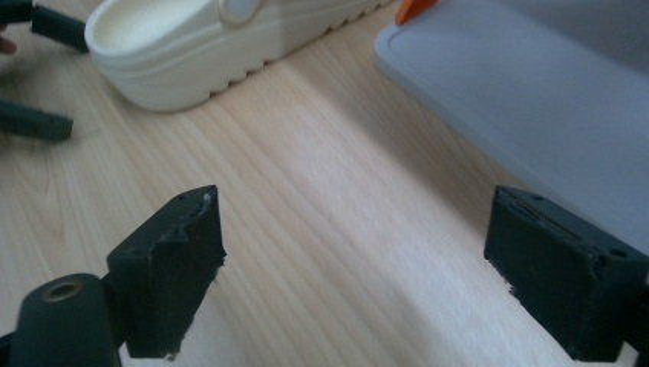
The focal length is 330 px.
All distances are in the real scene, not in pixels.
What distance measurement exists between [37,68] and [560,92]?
410mm

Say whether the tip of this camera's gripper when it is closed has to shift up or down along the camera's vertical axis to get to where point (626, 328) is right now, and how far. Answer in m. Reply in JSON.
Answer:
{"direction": "down", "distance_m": 0.022}

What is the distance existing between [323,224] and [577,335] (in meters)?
0.14

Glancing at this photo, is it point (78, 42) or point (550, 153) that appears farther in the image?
point (78, 42)

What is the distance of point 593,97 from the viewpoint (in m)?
0.20

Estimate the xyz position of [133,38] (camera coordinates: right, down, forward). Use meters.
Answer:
(-0.129, -0.098, 0.225)

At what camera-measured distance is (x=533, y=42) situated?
22.4 cm

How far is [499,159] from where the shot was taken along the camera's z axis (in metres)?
0.19

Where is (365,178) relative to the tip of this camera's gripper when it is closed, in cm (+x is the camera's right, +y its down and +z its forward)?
(1.6, -1.0, 8.9)

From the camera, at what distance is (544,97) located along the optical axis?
0.20 m

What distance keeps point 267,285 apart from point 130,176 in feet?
0.41

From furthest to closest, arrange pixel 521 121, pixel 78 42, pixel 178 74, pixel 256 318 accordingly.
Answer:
pixel 78 42 > pixel 178 74 > pixel 521 121 > pixel 256 318

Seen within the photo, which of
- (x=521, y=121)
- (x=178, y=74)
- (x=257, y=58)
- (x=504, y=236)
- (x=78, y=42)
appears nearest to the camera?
(x=504, y=236)

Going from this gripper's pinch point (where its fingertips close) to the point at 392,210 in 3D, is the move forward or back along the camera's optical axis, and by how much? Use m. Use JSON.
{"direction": "forward", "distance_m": 0.078}

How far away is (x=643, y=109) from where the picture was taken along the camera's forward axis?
7.57 inches

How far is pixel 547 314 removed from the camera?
0.07m

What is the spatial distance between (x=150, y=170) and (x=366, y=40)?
0.18 meters

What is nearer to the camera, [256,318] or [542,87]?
[256,318]

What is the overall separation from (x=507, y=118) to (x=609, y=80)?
6.9cm

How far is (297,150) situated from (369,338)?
4.65 inches

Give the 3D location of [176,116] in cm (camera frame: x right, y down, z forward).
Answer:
(-10.8, -4.9, 24.4)

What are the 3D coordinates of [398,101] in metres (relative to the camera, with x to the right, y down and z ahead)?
(0.050, -0.055, 0.224)

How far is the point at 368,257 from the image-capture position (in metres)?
0.18

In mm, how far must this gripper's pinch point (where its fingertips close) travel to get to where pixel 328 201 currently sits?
86

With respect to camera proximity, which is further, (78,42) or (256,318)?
(78,42)

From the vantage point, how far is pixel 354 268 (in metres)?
0.18

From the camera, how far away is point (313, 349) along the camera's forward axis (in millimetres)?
164
